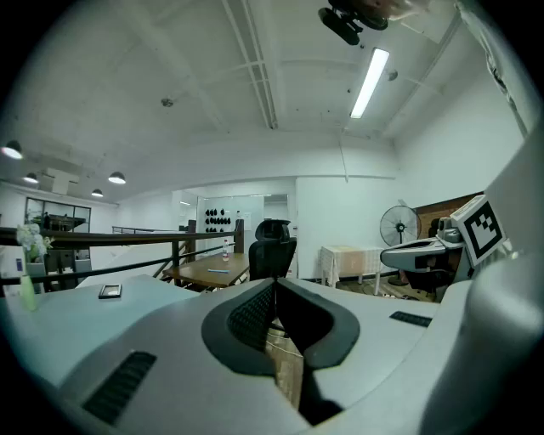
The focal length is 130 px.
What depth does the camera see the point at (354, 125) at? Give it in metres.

2.211

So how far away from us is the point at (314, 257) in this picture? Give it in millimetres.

2268

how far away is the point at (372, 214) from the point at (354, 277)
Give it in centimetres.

131.2

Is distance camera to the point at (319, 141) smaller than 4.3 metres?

yes

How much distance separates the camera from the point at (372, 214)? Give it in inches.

85.8

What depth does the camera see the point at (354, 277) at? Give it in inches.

84.6

